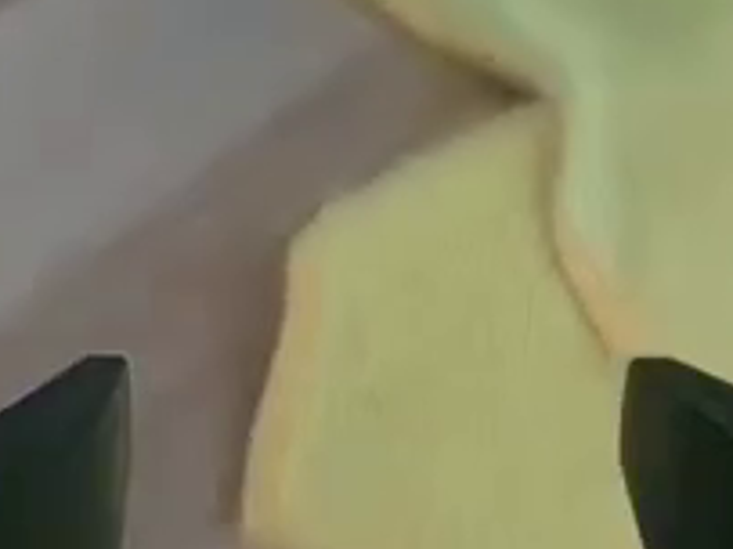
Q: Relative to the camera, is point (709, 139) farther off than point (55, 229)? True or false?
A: true
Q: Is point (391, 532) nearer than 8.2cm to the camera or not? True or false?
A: false
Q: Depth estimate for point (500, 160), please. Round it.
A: 21cm
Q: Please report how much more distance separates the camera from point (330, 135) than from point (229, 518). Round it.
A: 3cm
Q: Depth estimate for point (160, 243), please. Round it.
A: 19cm
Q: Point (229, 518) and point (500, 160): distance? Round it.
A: 8cm
